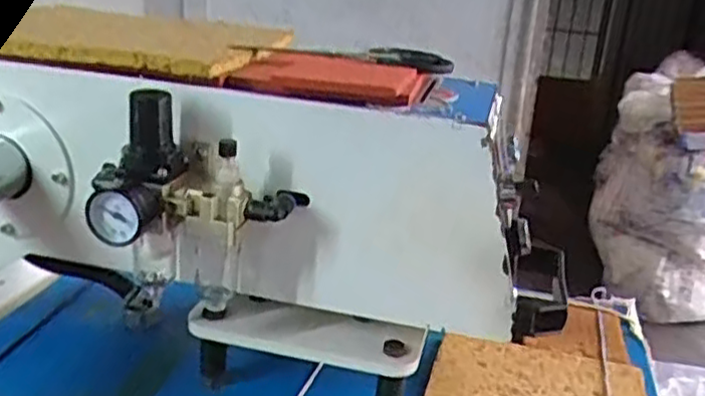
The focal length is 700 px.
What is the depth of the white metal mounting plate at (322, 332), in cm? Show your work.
Opposite edges: (188, 313), (420, 356)
Real span ≈ 18.2 cm
Span in pixels = √((420 − 188)² + (356 − 313)²) = 236 px
Distance from the camera = focal length × real span / span in pixels = 700 × 18.2 / 236 = 54.0 cm
